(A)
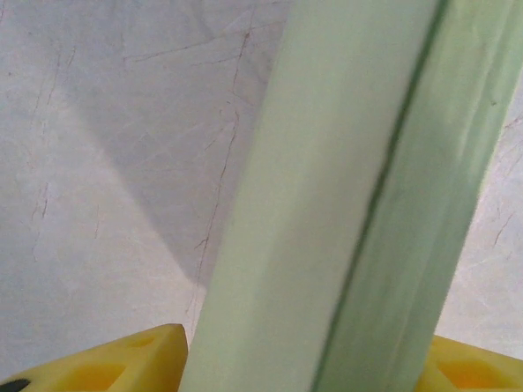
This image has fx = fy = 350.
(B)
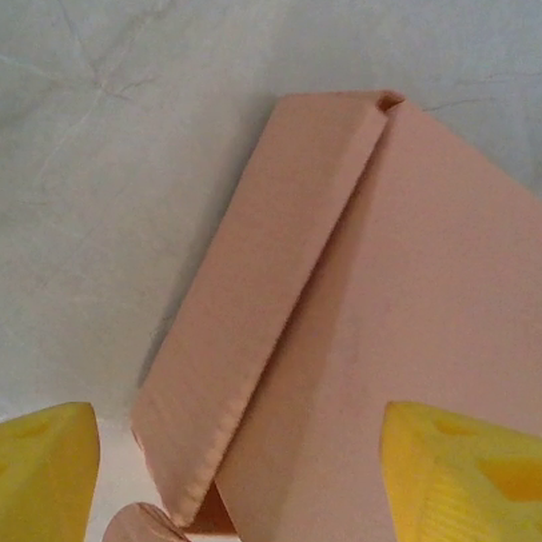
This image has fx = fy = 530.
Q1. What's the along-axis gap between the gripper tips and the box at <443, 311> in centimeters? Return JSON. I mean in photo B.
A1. {"answer_cm": 2.9}

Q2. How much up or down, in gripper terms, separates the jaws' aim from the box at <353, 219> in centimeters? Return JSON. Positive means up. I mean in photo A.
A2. {"up_cm": 4.9}

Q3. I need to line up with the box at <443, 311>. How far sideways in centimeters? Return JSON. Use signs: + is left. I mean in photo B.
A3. {"left_cm": -4.6}

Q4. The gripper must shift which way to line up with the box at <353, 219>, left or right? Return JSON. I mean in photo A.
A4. {"answer": "right"}

